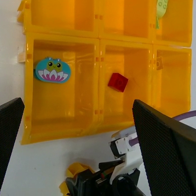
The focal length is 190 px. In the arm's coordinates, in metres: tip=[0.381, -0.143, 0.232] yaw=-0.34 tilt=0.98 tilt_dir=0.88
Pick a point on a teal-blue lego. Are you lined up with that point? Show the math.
Teal-blue lego: pixel (52, 70)
Where the gripper would land, going straight down: (25, 89)
Offset right in the picture: about 0.038 m
Offset up in the picture: about 0.034 m
Picture right, in the arm's axes = (cos(yaw), sin(yaw)) = (cos(-0.34), sin(-0.34)) = (0.943, -0.333)
Picture up, in the arm's axes = (-sin(yaw), cos(yaw)) = (0.333, 0.943)
Move = offset right * picture right + offset up * picture up = 0.038 * (0.943, -0.333) + 0.034 * (0.333, 0.943) = (0.047, 0.019) m
New position = tip + move = (0.381, -0.143) + (0.047, 0.019) = (0.428, -0.124) m
Distance to move = sqrt(0.047^2 + 0.019^2) = 0.051 m
Lined up (within 0.02 m)? 0.051 >= 0.02, so no
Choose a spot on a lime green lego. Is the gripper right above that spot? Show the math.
Lime green lego: pixel (161, 6)
Where the gripper would land, going straight down: (25, 89)
Offset right in the picture: about 0.305 m
Offset up in the picture: about 0.195 m
Picture right, in the arm's axes = (cos(yaw), sin(yaw)) = (cos(-0.34), sin(-0.34)) = (0.943, -0.333)
Picture up, in the arm's axes = (-sin(yaw), cos(yaw)) = (0.333, 0.943)
Move = offset right * picture right + offset up * picture up = 0.305 * (0.943, -0.333) + 0.195 * (0.333, 0.943) = (0.353, 0.082) m
New position = tip + move = (0.381, -0.143) + (0.353, 0.082) = (0.734, -0.061) m
Distance to move = sqrt(0.353^2 + 0.082^2) = 0.362 m
Lined up (within 0.02 m)? 0.362 >= 0.02, so no
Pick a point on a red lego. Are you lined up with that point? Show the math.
Red lego: pixel (118, 82)
Where the gripper would land, going straight down: (25, 89)
Offset right in the picture: about 0.184 m
Offset up in the picture: about 0.013 m
Picture right, in the arm's axes = (cos(yaw), sin(yaw)) = (cos(-0.34), sin(-0.34)) = (0.943, -0.333)
Picture up, in the arm's axes = (-sin(yaw), cos(yaw)) = (0.333, 0.943)
Move = offset right * picture right + offset up * picture up = 0.184 * (0.943, -0.333) + 0.013 * (0.333, 0.943) = (0.178, -0.049) m
New position = tip + move = (0.381, -0.143) + (0.178, -0.049) = (0.559, -0.192) m
Distance to move = sqrt(0.178^2 + (-0.049)^2) = 0.185 m
Lined up (within 0.02 m)? 0.185 >= 0.02, so no
